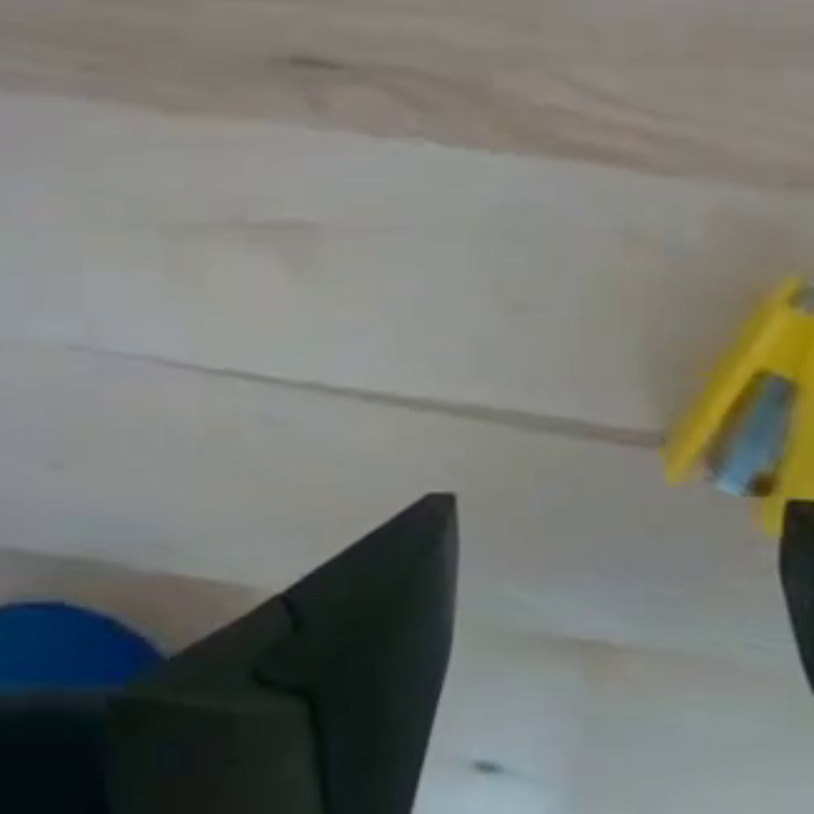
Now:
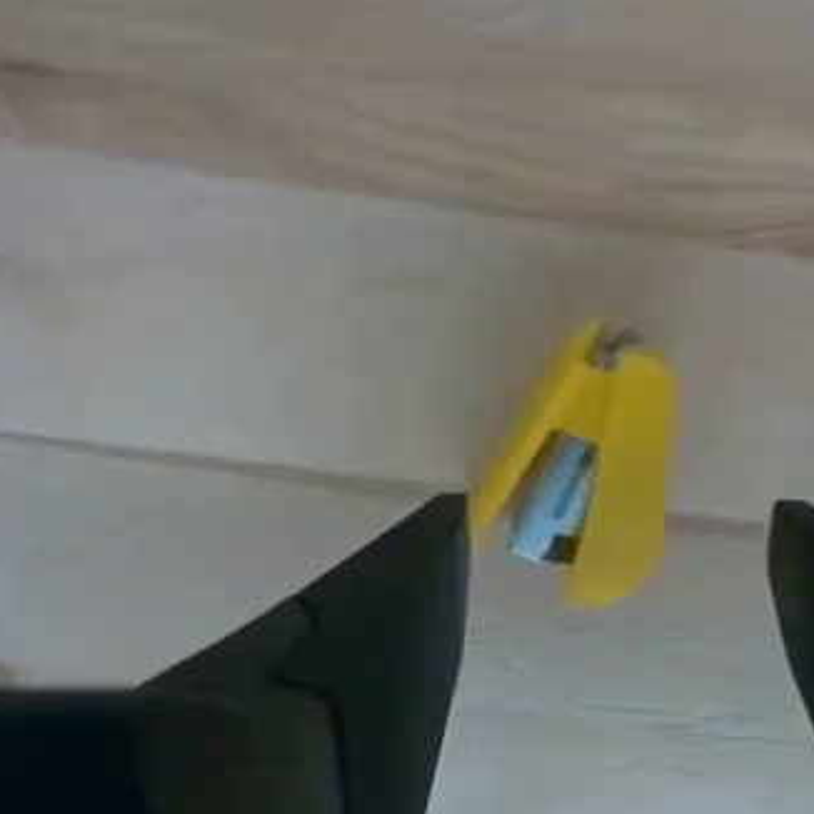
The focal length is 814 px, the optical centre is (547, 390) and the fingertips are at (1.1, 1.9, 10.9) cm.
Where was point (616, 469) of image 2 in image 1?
out of view
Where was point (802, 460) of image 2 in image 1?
out of view
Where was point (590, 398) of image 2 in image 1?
[793, 339]
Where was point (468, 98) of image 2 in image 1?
[688, 78]
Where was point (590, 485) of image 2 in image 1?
[790, 423]
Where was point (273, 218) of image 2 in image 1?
[511, 188]
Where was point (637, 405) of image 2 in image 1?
out of view
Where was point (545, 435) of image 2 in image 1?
[750, 374]
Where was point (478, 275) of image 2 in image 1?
[689, 236]
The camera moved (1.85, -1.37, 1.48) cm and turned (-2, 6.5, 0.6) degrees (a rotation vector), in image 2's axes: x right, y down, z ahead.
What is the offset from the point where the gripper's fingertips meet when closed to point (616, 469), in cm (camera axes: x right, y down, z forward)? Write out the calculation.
Same point in image 1: out of view, so can't triangulate
Estimated depth ≈ 11.9 cm
Right of the camera = (x - centre x) × depth / focal length = (616 - 547) × 11.9 / 814 = 1.0 cm
Down from the camera = (y - centre y) × depth / focal length = (469 - 390) × 11.9 / 814 = 1.2 cm
Offset = (right, down, depth) - fingertips = (1.0, 1.2, 11.9) - (1.1, 1.9, 10.9) = (-0.1, -0.7, 1.0) cm
Between the fingers? maybe
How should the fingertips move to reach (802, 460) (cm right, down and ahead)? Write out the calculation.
Same point in image 1: out of view, so can't triangulate
Estimated depth ≈ 13.2 cm
Right of the camera = (x - centre x) × depth / focal length = (802 - 547) × 13.2 / 814 = 4.1 cm
Down from the camera = (y - centre y) × depth / focal length = (460 - 390) × 13.2 / 814 = 1.1 cm
Offset = (right, down, depth) - fingertips = (4.1, 1.1, 13.2) - (1.1, 1.9, 10.9) = (3.0, -0.8, 2.3) cm
Between the fingers? no
